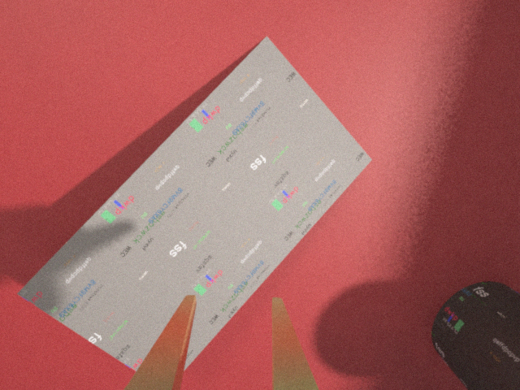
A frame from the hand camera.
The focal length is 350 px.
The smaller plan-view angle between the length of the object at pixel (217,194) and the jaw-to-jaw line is 45°.
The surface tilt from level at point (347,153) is 12°.
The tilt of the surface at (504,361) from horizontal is 89°.
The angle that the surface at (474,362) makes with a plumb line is 1°.
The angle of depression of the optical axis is 72°.
